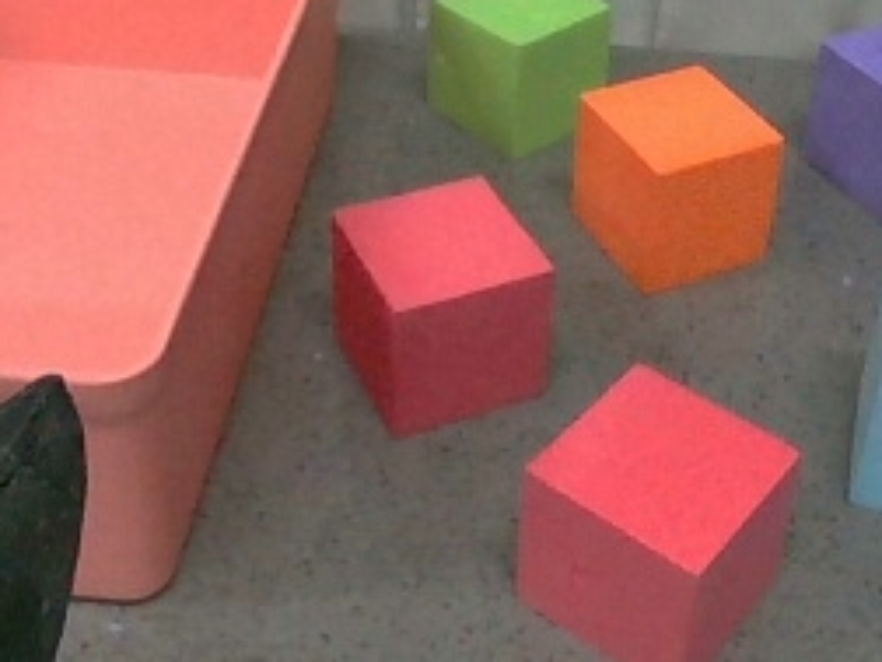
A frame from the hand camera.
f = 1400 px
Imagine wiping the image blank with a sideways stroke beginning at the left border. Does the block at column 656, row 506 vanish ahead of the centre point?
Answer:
no
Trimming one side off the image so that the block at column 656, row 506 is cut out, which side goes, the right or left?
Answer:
right
